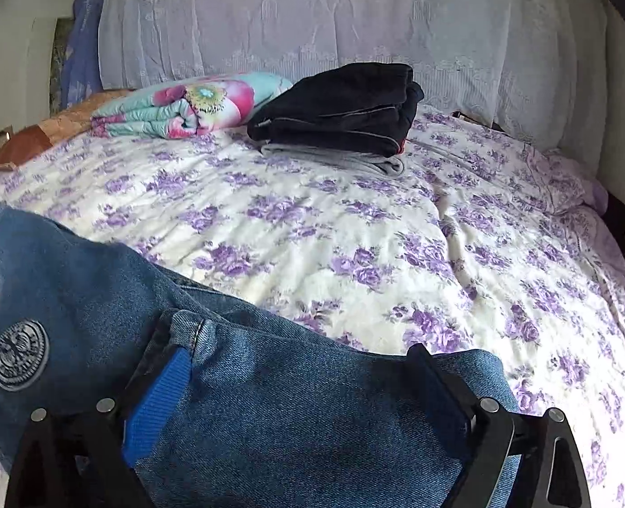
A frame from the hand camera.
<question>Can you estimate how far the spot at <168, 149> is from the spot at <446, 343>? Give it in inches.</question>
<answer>Straight line: 18.1 in.</answer>
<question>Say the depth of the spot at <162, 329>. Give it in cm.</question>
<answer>Looks like 11.6 cm.</answer>
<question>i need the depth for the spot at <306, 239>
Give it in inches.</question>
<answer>Maybe 9.6 in.</answer>
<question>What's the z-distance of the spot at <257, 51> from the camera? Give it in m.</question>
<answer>Approximately 0.691 m.</answer>
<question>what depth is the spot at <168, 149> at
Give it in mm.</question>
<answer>That's 387 mm.</answer>
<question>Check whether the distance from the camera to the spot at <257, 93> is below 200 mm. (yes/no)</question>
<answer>no</answer>
